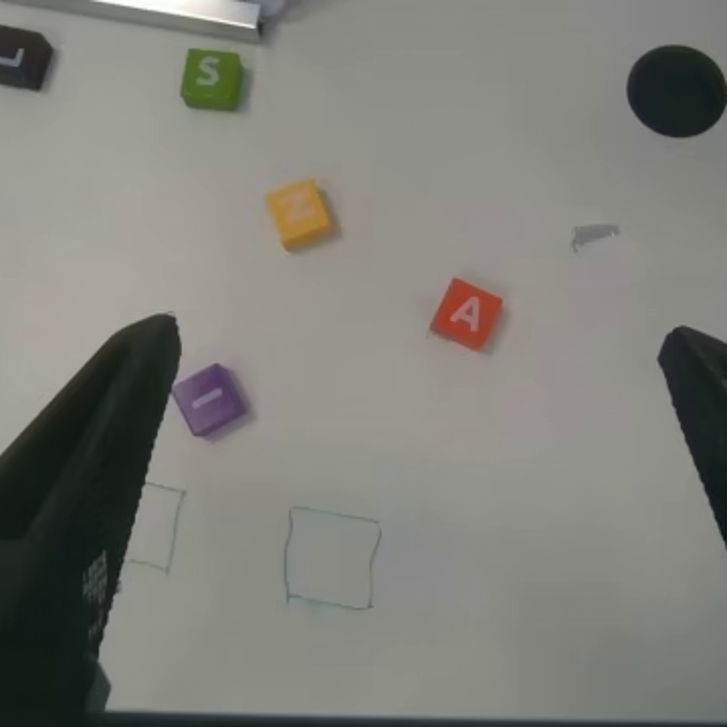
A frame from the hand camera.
The width of the green square at [215, 69] is 3.3 cm.
The width of the yellow block at [295, 202] is 2.9 cm.
Measured in 3D, the distance from the yellow block at [295, 202] to the green square at [215, 69] is 9.5 cm.
